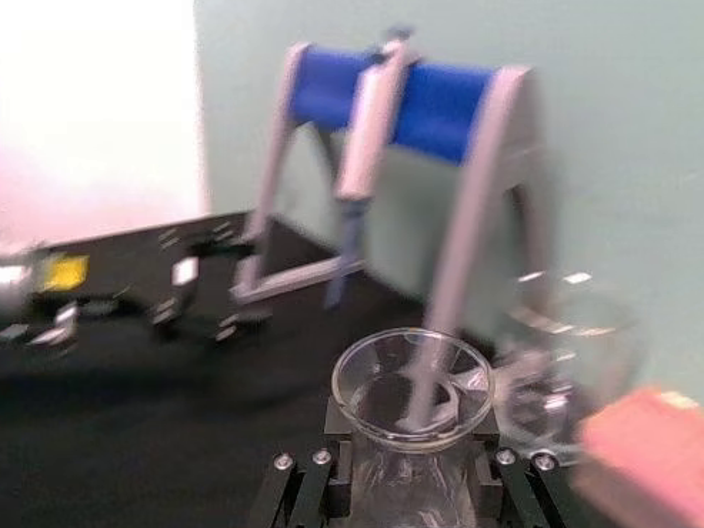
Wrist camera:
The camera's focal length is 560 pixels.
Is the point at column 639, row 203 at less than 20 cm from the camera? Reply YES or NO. NO
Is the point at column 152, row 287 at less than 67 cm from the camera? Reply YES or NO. YES
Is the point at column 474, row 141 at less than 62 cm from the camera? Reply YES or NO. YES
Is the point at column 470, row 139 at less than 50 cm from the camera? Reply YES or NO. YES
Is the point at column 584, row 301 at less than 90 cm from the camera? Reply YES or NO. YES
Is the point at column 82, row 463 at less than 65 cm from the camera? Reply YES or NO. YES
